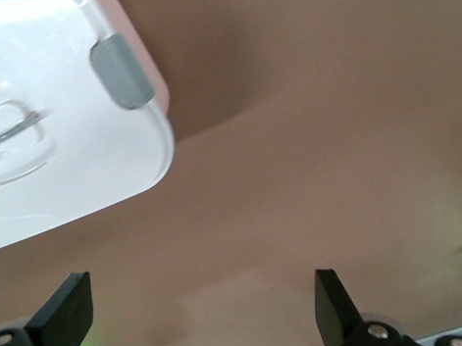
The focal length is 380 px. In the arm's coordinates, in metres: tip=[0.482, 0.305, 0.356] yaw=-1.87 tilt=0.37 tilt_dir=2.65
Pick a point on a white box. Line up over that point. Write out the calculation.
White box: pixel (30, 148)
Where the gripper would land: (236, 56)
Gap right in the image ≈ -0.202 m
Gap up in the image ≈ -0.053 m
Image right, in the arm's axes = (cos(yaw), sin(yaw)) = (cos(-1.87), sin(-1.87)) = (-0.295, -0.956)
Image up, in the arm's axes = (-sin(yaw), cos(yaw)) = (0.956, -0.295)
Move = gap right × image right + gap up × image up = -0.202 × (-0.295, -0.956) + (-0.053) × (0.956, -0.295) = (0.009, 0.209) m
New position = tip + move = (0.482, 0.305) + (0.009, 0.209) = (0.491, 0.514) m
Length of the move = √(0.009² + 0.209²) = 0.209 m
Lined up to begin with (within 0.02 m)? 0.209 ≥ 0.02, so no
